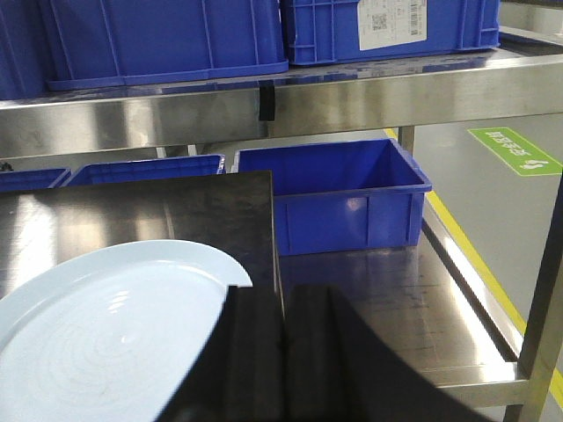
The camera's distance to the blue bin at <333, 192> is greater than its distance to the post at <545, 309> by 0.399m.
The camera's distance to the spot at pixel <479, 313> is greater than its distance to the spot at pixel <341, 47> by 0.218m.
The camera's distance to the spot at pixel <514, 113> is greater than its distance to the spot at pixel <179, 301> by 0.181m.
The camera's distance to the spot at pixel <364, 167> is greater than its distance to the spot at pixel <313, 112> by 0.792m.
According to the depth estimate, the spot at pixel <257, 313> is 0.099m from the camera.
